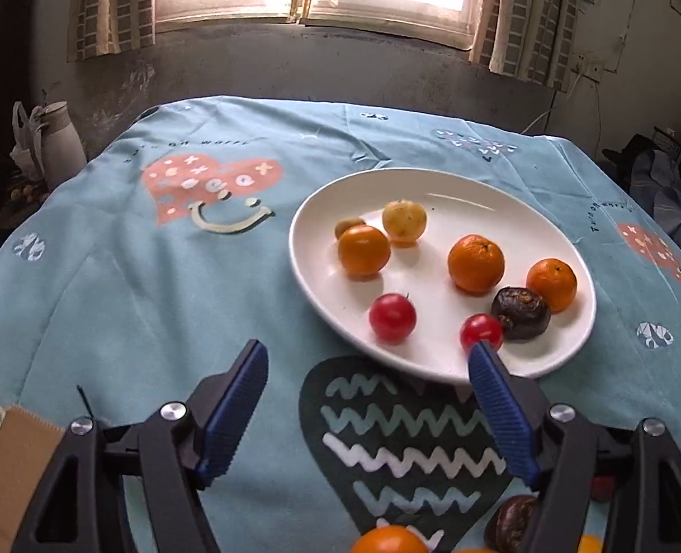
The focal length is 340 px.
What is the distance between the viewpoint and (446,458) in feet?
0.55

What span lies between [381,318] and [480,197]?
0.693 ft

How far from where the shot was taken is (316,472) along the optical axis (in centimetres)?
15.6

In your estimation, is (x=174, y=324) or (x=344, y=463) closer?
(x=344, y=463)

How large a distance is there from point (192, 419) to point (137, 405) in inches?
4.98

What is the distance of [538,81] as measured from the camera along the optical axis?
78.2 cm

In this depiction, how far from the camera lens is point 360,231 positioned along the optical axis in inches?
9.75

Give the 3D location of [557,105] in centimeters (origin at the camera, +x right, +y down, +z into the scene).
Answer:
(77.2, -60.6, 93.9)

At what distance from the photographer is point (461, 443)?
17.4 centimetres

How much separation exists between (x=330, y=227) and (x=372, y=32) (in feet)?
2.92

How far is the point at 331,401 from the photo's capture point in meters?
0.19

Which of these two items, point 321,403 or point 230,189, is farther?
point 230,189

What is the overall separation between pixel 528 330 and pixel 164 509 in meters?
0.23

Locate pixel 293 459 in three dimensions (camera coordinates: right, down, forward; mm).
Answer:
(-26, 96, 160)

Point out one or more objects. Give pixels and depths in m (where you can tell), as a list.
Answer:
- white oval plate (479, 195): 0.338 m
- dark wrinkled fruit (520, 313): 0.212 m
- pale yellow fruit (402, 220): 0.276 m
- white jug (59, 140)

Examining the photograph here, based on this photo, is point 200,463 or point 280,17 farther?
point 280,17

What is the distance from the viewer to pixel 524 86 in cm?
91.0

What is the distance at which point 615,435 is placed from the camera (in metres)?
0.06
